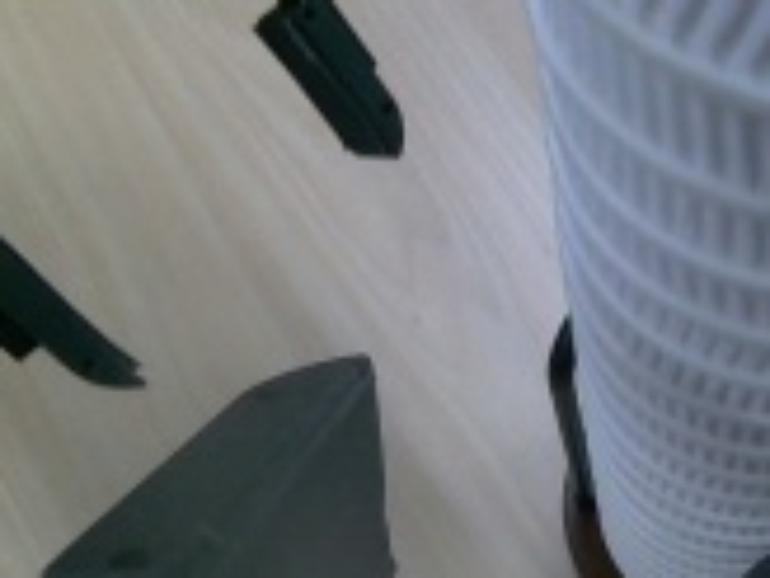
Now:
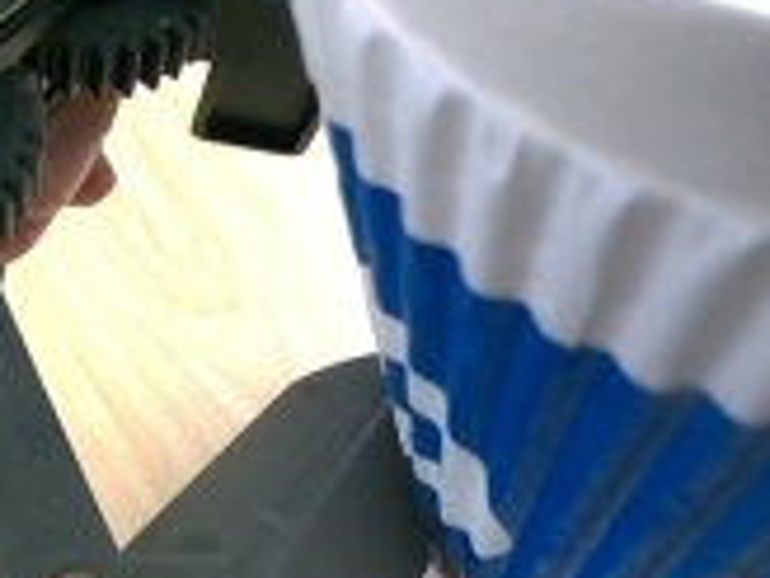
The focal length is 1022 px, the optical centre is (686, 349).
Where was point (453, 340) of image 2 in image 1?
moved
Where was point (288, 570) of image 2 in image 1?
moved
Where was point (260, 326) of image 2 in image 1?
hidden
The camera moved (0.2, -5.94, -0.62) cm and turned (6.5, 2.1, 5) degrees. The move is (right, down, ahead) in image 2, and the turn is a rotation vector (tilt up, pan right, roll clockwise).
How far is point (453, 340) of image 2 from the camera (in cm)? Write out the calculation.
In image 1: it moved, so can't triangulate
Depth ~ 5.5 cm
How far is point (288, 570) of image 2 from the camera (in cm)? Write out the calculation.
In image 1: it moved, so can't triangulate
Depth ~ 6.7 cm
